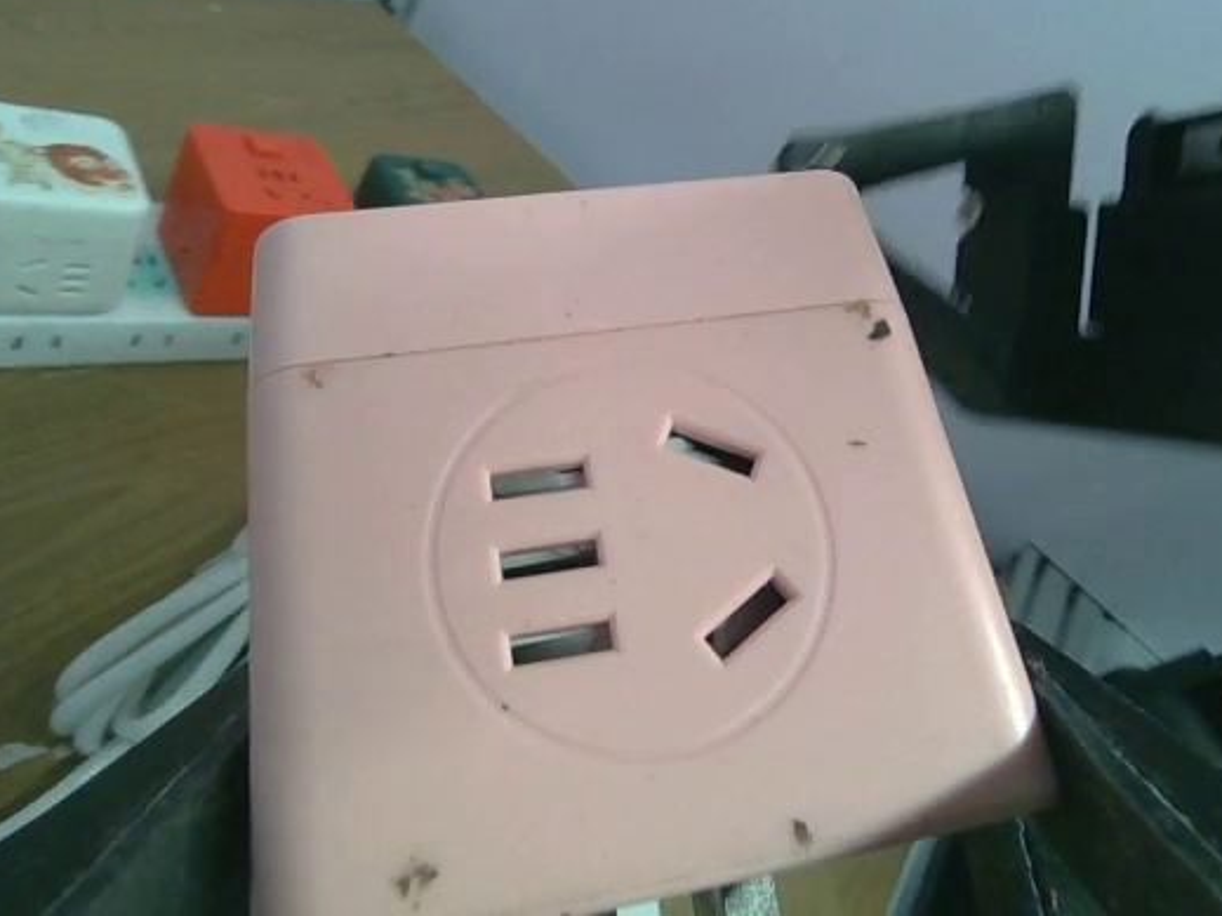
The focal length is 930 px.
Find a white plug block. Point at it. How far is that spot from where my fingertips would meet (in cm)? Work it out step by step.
Where the fingertips would meet: pixel (658, 692), depth ≈ 9.5 cm
White plug block: pixel (45, 208), depth ≈ 31.7 cm
Ahead = object depth − fingertip depth = 31.7 − 9.5 = 22.2 cm
Right of the fingertips ≈ -21.0 cm
Down from the fingertips ≈ -8.7 cm
Total distance = √(ahead² + right² + down²) = √(22.2² + (-21.0)² + (-8.7)²) = 31.8 cm
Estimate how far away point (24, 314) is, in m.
0.345
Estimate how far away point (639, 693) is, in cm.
6.8
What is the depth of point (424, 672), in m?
0.067
